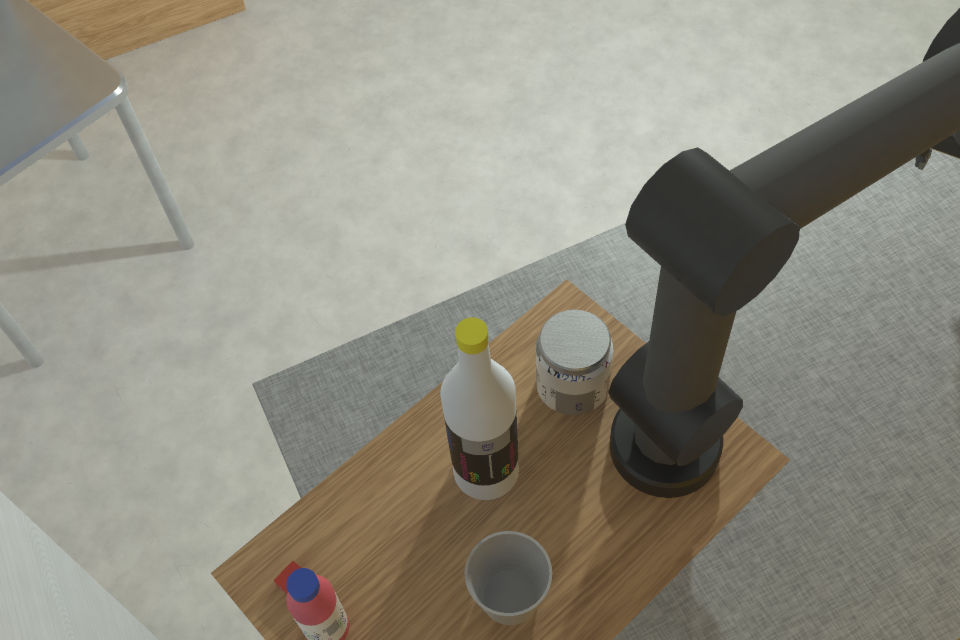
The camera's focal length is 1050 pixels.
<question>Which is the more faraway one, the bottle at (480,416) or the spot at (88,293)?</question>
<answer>the spot at (88,293)</answer>
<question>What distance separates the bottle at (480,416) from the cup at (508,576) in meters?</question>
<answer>roughly 0.22 metres</answer>
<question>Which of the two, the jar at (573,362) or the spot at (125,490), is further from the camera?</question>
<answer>the spot at (125,490)</answer>
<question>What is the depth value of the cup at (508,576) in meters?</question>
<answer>roughly 1.14 metres</answer>
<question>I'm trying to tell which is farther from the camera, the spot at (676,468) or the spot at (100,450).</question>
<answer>the spot at (100,450)</answer>
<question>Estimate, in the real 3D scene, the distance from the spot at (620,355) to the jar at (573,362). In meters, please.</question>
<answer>roughly 0.14 metres</answer>
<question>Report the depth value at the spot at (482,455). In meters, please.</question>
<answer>roughly 1.10 metres</answer>
